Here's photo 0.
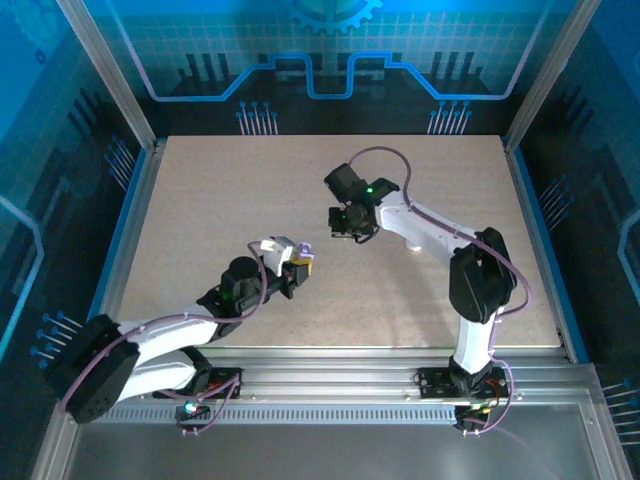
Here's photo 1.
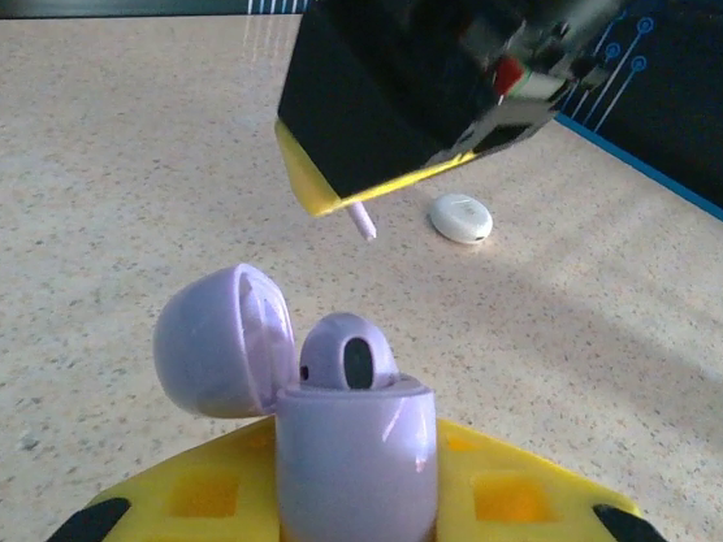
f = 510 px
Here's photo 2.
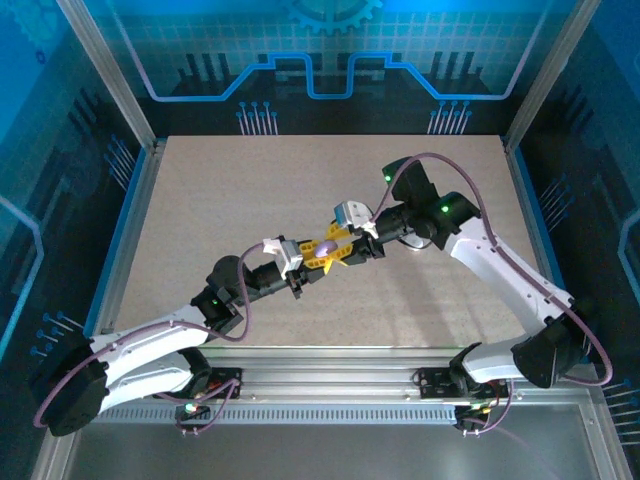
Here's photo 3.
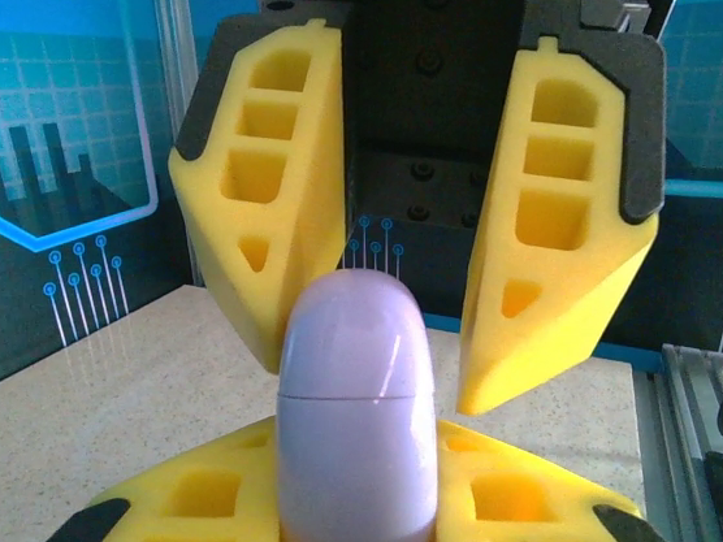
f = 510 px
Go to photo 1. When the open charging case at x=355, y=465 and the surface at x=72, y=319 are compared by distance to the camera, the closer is the open charging case at x=355, y=465.
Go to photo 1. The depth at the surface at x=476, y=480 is 2.6 inches.
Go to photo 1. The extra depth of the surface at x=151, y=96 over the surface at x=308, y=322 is 5.2 inches.
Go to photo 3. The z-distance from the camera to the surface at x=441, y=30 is 4.5 inches.
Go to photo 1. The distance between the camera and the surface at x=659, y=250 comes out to 18.7 inches.
